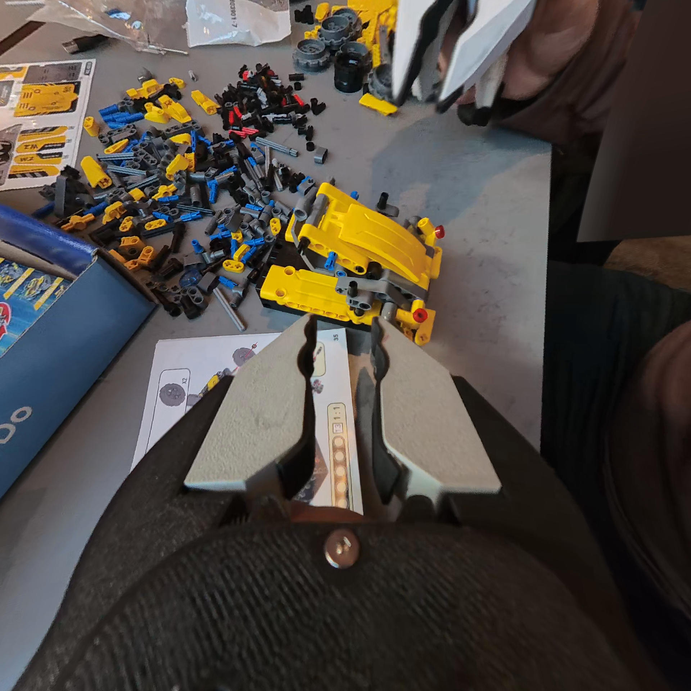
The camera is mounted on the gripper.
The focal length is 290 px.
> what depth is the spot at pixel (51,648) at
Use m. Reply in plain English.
From the lens, the spot at pixel (51,648) is about 0.042 meters away.
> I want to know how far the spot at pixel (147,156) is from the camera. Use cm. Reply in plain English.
The distance from the camera to the spot at pixel (147,156) is 25.1 centimeters.
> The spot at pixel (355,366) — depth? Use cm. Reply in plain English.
From where the picture was taken, the spot at pixel (355,366) is about 19.2 centimeters away.
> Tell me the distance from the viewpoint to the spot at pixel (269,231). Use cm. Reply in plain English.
The range from the camera to the spot at pixel (269,231) is 23.2 centimeters.
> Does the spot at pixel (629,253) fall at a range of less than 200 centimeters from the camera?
Yes
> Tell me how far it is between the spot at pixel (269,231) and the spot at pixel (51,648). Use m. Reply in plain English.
The actual distance between the spot at pixel (269,231) and the spot at pixel (51,648) is close to 0.234 meters.
